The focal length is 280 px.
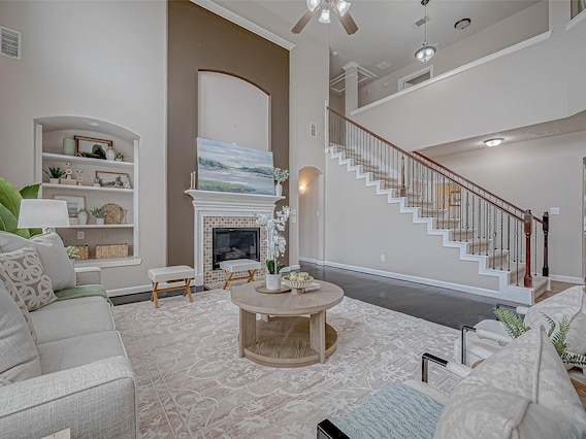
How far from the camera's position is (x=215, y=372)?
2.14 m

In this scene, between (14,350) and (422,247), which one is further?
(422,247)

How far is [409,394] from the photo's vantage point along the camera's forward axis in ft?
3.57

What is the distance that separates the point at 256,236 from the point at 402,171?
327 centimetres

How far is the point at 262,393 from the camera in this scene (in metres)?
1.90

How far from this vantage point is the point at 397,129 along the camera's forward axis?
6.77 meters

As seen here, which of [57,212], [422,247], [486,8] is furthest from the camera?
[486,8]

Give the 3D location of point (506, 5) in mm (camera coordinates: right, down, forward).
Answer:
(4527, -4554, 6000)

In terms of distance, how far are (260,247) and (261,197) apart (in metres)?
1.02

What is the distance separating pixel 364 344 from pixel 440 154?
5781 millimetres

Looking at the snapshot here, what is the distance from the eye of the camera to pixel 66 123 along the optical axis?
401cm

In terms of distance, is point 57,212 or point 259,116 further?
point 259,116

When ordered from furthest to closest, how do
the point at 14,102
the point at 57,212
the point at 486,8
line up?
1. the point at 486,8
2. the point at 14,102
3. the point at 57,212

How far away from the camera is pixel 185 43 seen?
4827 millimetres

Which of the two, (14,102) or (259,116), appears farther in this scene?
(259,116)

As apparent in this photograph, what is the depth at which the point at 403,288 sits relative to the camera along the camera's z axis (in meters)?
4.76

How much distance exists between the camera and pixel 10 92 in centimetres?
348

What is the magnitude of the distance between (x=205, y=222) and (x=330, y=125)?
426cm

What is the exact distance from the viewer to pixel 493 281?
4.32 meters

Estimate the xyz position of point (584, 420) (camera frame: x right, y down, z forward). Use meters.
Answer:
(0.59, 0.41, 0.57)

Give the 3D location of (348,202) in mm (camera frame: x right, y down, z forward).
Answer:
(1280, -397, 6509)

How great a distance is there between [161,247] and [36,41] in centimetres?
322

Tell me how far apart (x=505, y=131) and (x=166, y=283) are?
21.5ft
